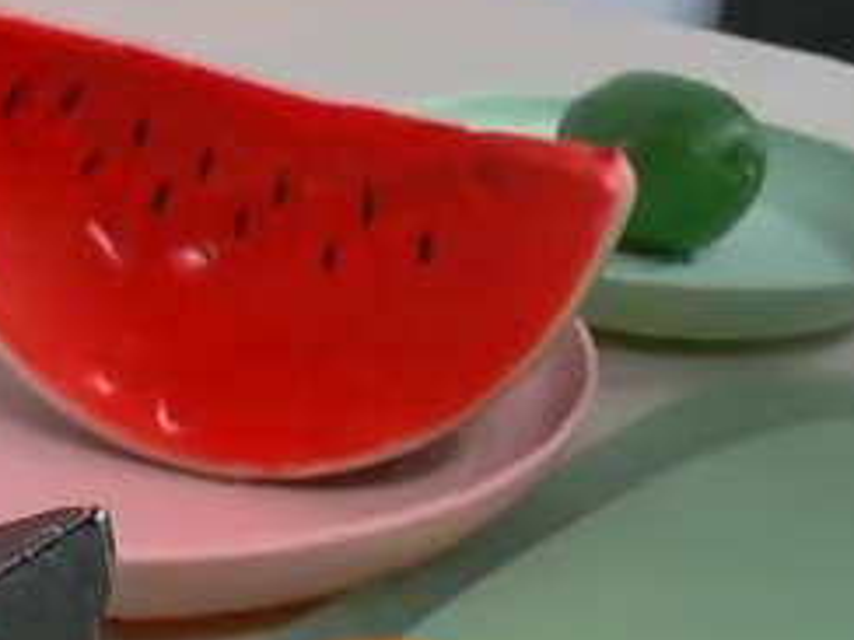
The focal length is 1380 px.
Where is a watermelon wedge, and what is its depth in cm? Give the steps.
Location: (260, 285)
Edges: (195, 470), (279, 91)
Span in the image = √((279 - 195)² + (470 - 91)²) = 388 px
Actual span ≈ 7.8 cm
Depth = focal length × actual span / span in the image = 1380 × 7.8 / 388 = 27.7 cm
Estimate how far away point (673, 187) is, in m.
0.397
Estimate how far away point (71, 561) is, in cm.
9.3
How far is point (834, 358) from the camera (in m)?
0.376
